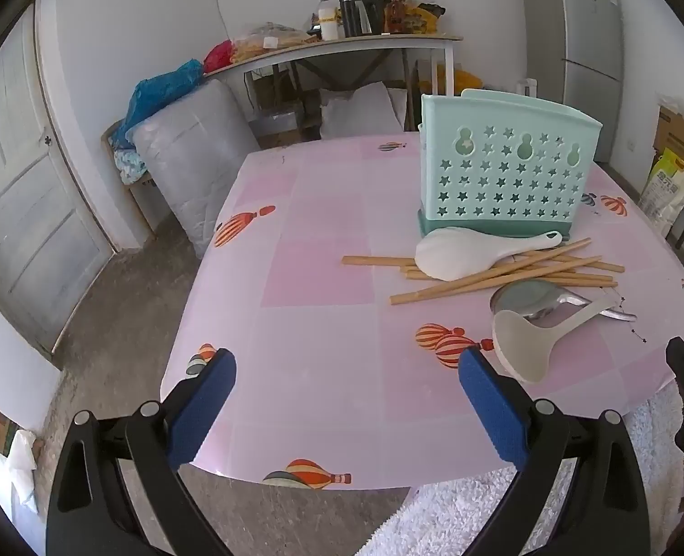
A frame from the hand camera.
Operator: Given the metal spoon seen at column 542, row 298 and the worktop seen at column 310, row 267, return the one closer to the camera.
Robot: The metal spoon.
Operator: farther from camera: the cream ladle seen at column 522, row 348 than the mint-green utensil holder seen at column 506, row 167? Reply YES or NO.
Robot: NO.
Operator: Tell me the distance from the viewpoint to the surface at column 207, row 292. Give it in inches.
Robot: 10.7 inches.
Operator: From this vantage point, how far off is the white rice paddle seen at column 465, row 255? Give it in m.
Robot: 0.233 meters.
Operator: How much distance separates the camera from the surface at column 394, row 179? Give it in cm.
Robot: 38.1 centimeters.
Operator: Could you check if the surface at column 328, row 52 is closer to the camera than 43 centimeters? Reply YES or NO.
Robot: NO.
